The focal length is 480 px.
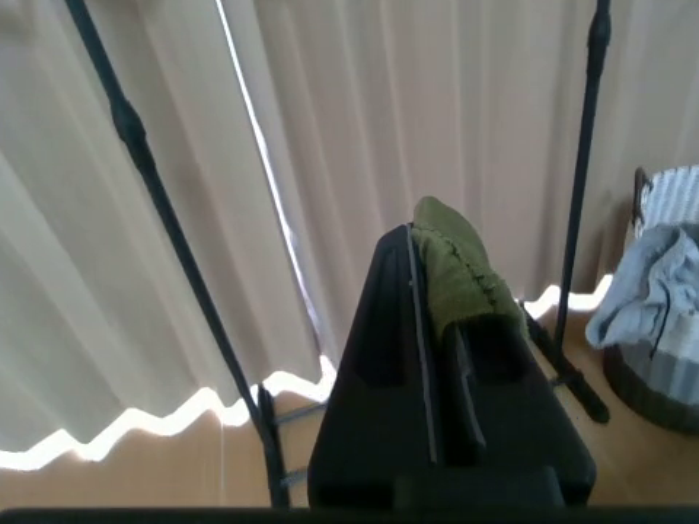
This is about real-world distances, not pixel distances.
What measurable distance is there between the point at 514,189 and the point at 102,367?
3.531 ft

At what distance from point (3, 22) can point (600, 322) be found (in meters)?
1.061

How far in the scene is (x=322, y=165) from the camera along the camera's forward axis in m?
0.983

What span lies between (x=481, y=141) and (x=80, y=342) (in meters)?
1.009

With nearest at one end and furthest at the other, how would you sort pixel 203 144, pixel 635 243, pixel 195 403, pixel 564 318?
pixel 635 243, pixel 203 144, pixel 564 318, pixel 195 403

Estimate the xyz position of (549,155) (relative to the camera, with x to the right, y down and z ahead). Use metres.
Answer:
(0.465, -0.249, 1.055)

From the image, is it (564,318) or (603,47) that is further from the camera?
(564,318)

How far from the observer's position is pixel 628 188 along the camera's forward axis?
1.136m

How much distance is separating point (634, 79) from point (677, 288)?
0.527 metres

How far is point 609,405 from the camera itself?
1076 millimetres

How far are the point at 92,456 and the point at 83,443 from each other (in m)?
0.055

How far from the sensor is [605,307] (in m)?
0.779

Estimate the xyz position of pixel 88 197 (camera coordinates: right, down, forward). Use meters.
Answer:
(-0.489, -0.122, 0.919)

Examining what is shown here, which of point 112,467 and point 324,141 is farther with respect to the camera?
point 112,467

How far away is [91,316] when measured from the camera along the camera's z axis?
1.074 m

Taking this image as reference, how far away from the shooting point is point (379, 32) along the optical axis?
0.850 m

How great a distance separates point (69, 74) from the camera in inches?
30.87

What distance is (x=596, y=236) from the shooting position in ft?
3.945

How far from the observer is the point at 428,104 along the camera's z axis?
3.075 ft

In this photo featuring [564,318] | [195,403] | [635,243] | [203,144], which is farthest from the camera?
[195,403]

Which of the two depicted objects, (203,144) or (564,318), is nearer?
(203,144)

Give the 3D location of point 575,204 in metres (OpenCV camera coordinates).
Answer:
(0.466, -0.119, 0.931)

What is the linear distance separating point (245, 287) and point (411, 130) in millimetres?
517
